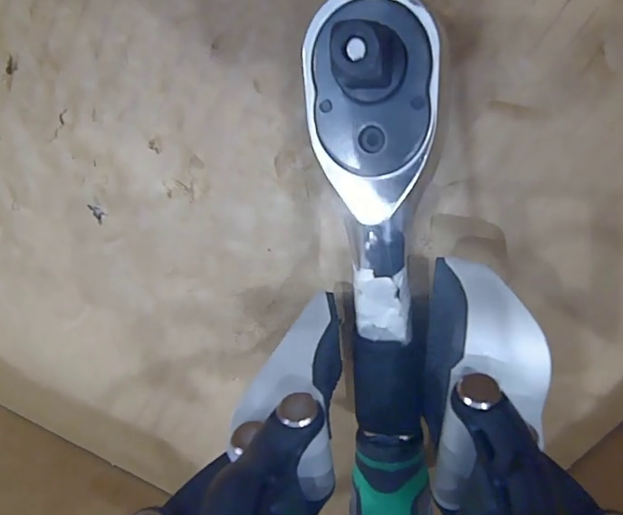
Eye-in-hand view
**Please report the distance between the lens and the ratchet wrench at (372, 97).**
About 9.4 centimeters.

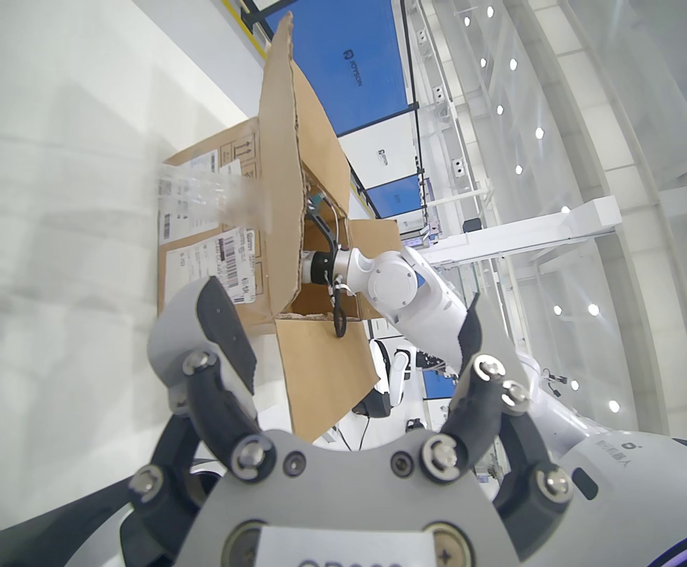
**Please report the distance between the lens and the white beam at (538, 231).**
About 446.1 centimeters.

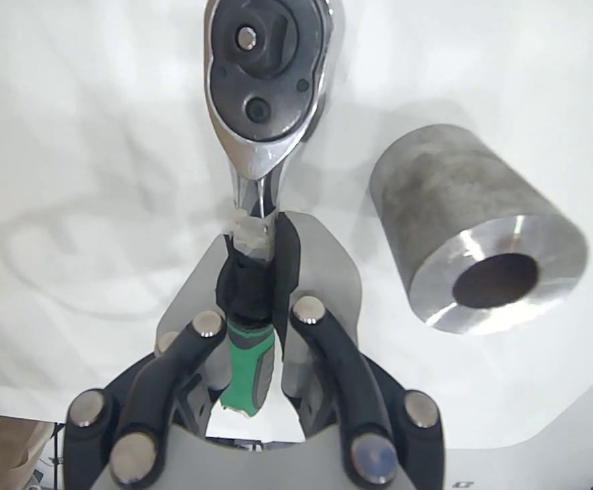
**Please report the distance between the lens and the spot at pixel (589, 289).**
About 15.4 centimeters.

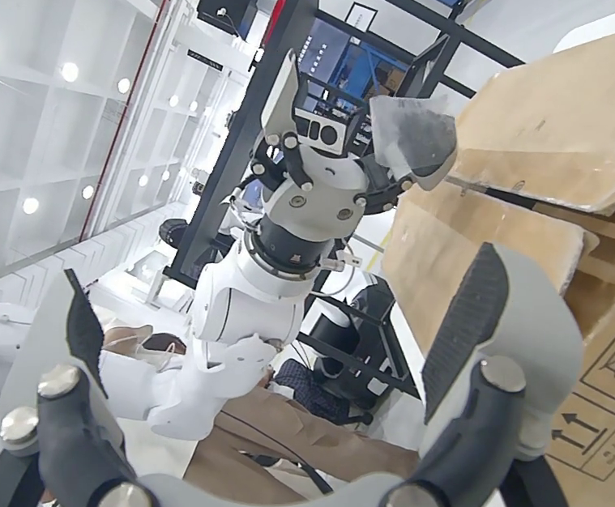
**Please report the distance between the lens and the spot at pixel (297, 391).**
About 141.7 centimeters.

